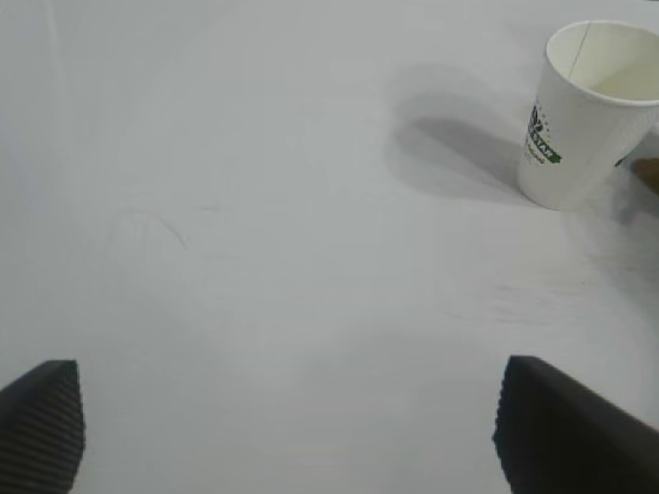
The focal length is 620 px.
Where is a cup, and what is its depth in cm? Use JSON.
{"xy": [595, 119], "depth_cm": 39.0}
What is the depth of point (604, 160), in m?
0.421
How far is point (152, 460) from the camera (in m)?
0.366
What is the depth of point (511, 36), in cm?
61.7
